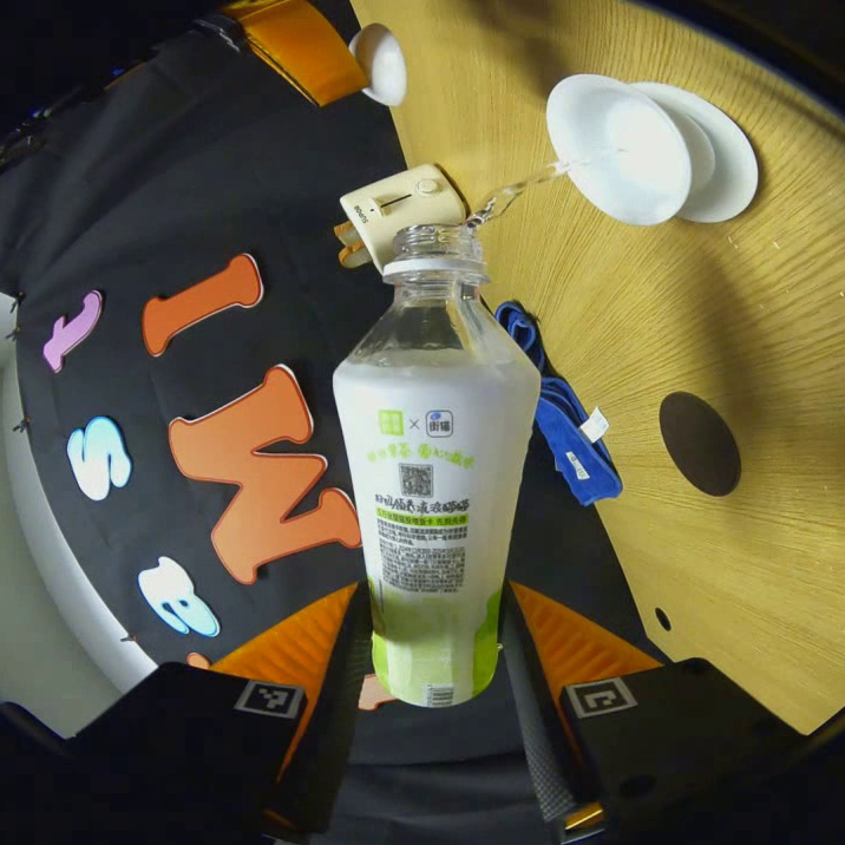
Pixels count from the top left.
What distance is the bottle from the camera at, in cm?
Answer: 8.8 cm
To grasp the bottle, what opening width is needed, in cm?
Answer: 5.0 cm
